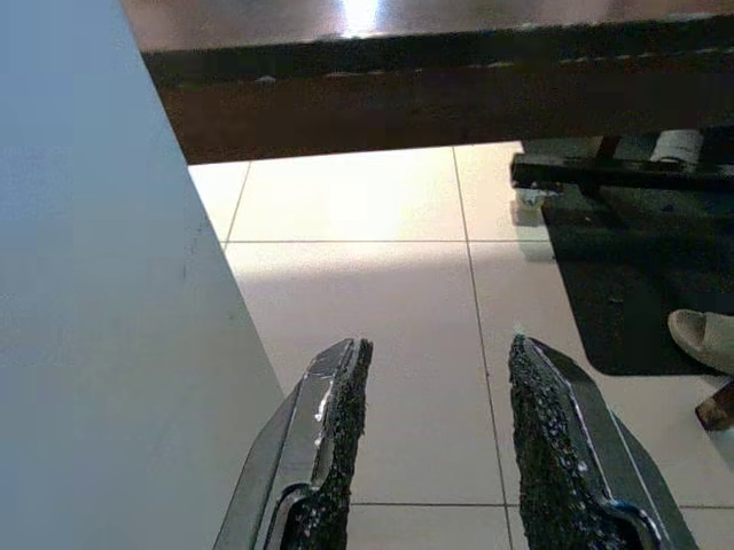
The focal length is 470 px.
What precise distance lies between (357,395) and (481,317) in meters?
0.864

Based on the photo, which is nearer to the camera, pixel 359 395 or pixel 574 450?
pixel 574 450

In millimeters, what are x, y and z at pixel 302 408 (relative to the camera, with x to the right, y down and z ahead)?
(-12, 24, 82)

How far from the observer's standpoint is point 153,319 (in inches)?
7.65

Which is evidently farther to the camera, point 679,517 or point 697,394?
point 697,394

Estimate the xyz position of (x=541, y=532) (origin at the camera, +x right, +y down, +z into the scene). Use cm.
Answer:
(3.0, 4.6, 8.2)

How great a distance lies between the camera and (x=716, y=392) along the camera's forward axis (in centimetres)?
82.8

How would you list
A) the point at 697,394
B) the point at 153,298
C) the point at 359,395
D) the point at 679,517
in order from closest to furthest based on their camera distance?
1. the point at 679,517
2. the point at 359,395
3. the point at 153,298
4. the point at 697,394

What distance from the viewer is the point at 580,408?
8.0 centimetres

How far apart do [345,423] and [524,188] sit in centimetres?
108.5

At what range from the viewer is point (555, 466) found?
3.04 inches

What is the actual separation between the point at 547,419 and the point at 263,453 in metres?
0.051

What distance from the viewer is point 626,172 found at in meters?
1.008

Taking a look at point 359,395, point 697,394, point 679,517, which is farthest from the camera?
point 697,394

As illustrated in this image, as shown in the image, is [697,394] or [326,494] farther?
[697,394]

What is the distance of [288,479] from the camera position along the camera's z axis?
69mm

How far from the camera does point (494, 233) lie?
104.3 centimetres

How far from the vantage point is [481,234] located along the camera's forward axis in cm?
104.3

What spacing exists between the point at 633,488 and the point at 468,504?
75.1 cm

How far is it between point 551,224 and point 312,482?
110.0 cm

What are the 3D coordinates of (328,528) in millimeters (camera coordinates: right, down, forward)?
(-7, 41, 74)

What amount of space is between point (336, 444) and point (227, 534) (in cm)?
2.3

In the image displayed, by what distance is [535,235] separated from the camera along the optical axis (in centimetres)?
104.5
